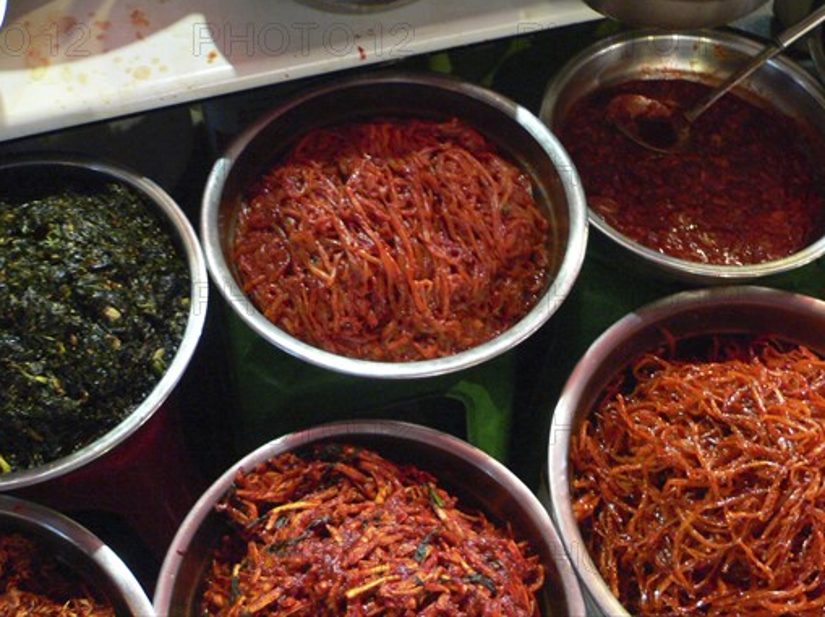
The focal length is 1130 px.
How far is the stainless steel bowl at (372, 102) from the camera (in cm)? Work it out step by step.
Edge pixels: (200, 227), (588, 227)
Real size ≈ 32.7 cm
Size in the image = 588 − 200 = 388 px
Depth = focal length × real size / size in the image = 1130 × 32.7 / 388 = 95.2 cm
